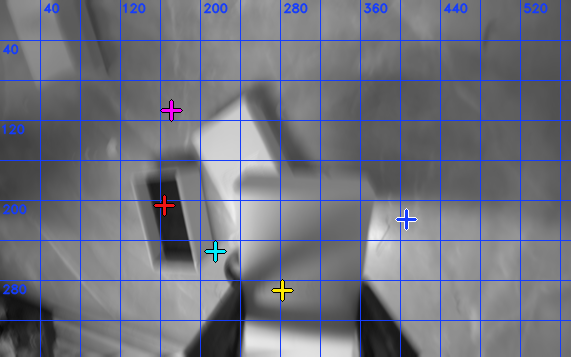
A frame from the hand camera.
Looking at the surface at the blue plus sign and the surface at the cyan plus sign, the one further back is the surface at the cyan plus sign.
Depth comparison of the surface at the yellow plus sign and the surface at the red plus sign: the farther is the surface at the red plus sign.
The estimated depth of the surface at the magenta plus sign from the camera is 19.2 centimetres.
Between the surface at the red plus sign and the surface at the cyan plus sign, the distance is 6.0 centimetres.
